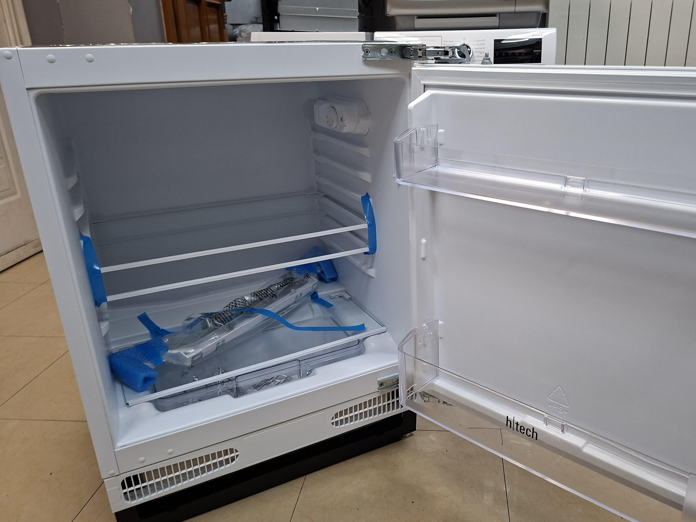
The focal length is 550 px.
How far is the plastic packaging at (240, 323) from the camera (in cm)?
121.2
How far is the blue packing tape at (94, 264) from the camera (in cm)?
88.4
